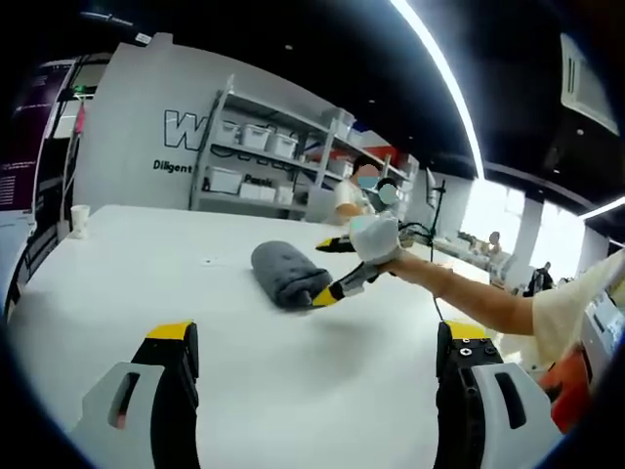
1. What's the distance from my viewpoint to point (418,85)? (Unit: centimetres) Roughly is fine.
~216 cm
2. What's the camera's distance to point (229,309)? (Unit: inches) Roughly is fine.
~13 in
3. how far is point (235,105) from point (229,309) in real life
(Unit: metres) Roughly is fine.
~2.57 m
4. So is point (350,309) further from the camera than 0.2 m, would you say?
Yes
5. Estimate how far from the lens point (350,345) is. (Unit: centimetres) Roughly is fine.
~32 cm
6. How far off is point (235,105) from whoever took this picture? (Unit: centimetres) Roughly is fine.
~204 cm
